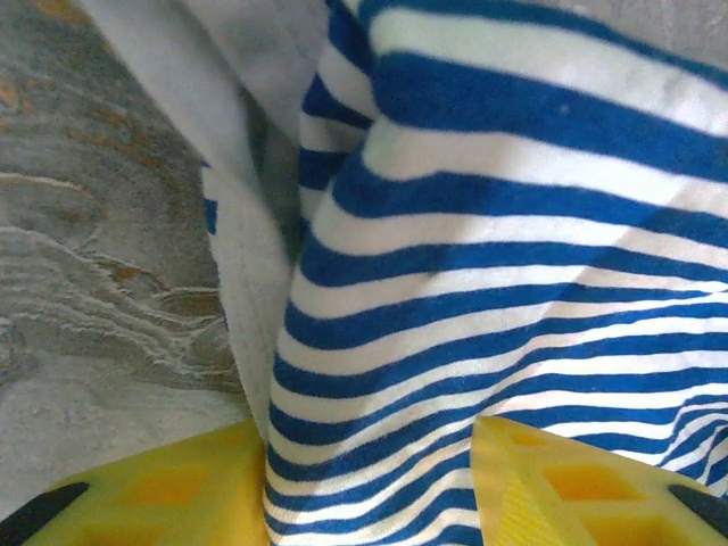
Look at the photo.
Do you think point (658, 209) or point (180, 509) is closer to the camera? point (180, 509)
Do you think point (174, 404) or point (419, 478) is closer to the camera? point (174, 404)
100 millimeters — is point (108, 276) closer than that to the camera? yes
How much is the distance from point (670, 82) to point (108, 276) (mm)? 92 millimeters
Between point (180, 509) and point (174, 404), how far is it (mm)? 25 millimeters
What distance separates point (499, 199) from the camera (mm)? 67 millimeters
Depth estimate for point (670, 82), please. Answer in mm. 70 millimeters
